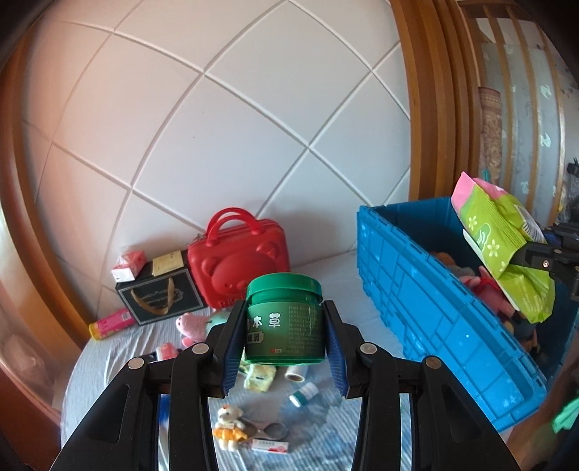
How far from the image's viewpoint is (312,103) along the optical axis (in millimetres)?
627

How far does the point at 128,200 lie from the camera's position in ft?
1.935

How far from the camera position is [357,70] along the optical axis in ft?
1.962

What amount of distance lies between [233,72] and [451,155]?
899 mm

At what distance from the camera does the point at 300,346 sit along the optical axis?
0.296ft

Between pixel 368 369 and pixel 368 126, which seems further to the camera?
pixel 368 126

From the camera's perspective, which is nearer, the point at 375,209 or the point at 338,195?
the point at 375,209

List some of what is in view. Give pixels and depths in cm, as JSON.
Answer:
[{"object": "green jar", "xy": [284, 319], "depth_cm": 9.5}]

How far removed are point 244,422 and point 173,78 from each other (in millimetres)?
923

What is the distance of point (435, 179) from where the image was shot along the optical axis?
2.567 feet

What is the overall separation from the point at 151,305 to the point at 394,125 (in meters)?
1.141

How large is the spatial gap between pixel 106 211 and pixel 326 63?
0.912 m

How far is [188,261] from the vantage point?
0.653 m

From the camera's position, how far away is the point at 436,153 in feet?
2.366

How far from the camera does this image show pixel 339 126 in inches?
27.19

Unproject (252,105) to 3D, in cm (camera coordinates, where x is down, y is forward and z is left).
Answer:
(-43.9, 58.4, 10.5)

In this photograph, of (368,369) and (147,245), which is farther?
(147,245)

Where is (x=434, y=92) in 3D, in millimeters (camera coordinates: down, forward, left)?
(-629, 588, -601)
